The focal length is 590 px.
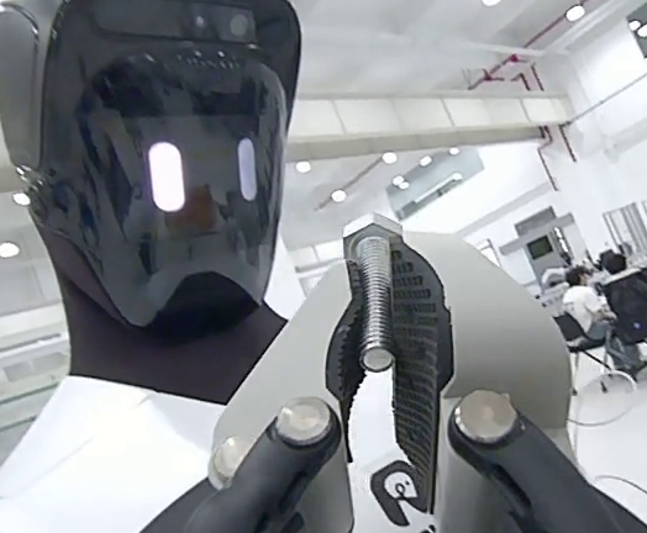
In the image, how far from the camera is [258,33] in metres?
0.35

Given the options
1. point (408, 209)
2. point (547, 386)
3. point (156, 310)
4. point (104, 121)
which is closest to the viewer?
point (547, 386)

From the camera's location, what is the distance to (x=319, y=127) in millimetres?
5617

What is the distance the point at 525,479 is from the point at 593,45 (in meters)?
7.38

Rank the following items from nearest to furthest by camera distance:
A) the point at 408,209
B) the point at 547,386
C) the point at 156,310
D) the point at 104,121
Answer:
the point at 547,386, the point at 104,121, the point at 156,310, the point at 408,209

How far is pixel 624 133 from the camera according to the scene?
611.4cm

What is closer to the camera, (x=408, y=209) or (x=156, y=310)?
(x=156, y=310)

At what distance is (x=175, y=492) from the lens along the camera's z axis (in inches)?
11.70

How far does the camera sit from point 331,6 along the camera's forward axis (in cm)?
501.9

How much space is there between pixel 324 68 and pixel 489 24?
6.022ft

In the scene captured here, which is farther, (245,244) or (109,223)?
(245,244)

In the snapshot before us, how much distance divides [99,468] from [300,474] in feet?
0.90

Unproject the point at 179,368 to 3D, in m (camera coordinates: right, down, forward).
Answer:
(-0.088, 0.063, 0.371)

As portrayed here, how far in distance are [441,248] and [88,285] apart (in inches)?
11.64

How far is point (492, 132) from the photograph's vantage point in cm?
638.6

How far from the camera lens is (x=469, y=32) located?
19.536 ft

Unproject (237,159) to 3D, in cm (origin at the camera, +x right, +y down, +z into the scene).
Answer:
(-5.4, -6.1, 36.4)

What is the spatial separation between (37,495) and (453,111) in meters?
6.41

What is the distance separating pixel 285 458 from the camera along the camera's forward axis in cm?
8.4

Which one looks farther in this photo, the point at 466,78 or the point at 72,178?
the point at 466,78

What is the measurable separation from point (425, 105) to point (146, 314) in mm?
6219

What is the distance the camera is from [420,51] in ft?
19.41

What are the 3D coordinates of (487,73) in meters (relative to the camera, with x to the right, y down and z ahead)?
(1.796, -2.222, 6.711)
